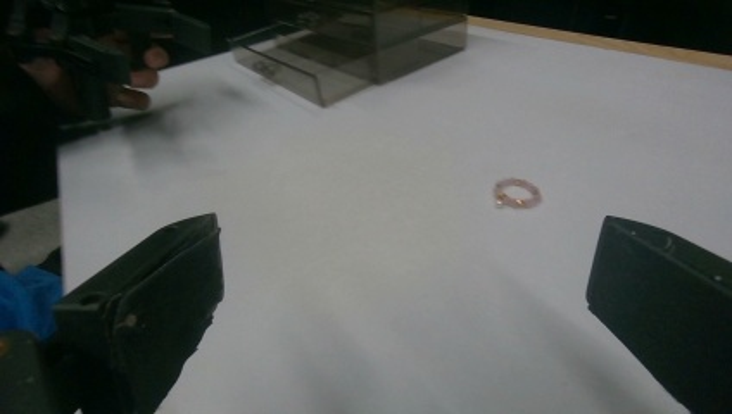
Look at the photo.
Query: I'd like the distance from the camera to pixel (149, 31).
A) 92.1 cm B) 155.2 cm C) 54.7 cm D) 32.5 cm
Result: D)
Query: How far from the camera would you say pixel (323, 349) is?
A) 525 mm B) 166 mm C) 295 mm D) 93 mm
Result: B)
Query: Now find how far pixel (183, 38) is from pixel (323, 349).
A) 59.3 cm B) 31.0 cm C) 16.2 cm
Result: B)
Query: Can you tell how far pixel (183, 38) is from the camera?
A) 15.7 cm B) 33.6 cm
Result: B)
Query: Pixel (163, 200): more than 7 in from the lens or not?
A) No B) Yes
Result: B)
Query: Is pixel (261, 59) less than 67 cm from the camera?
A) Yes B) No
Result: A)
